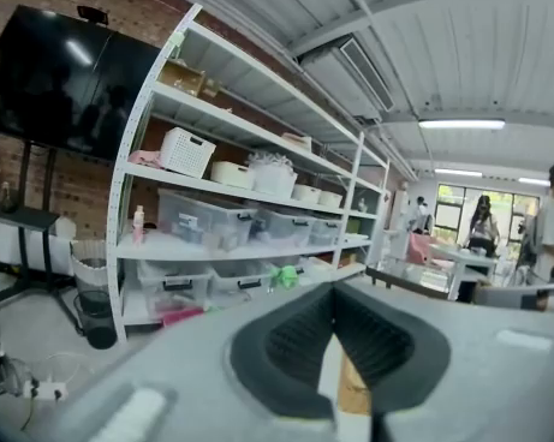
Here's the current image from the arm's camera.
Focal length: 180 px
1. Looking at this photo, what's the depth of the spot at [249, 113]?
About 1652mm
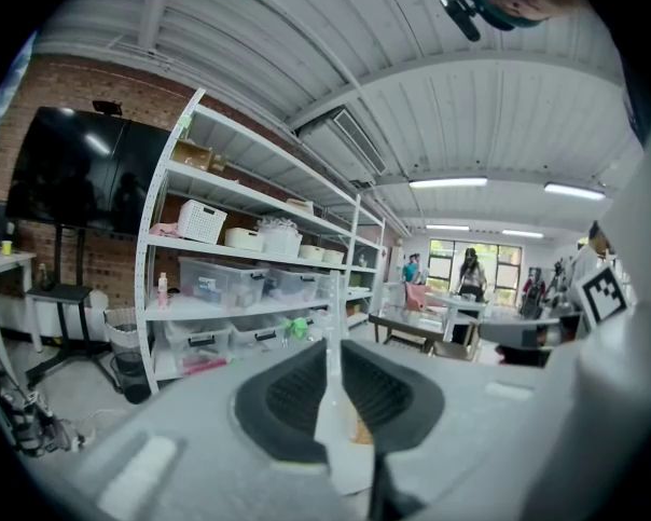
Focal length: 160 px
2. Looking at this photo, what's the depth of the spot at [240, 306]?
About 1046mm
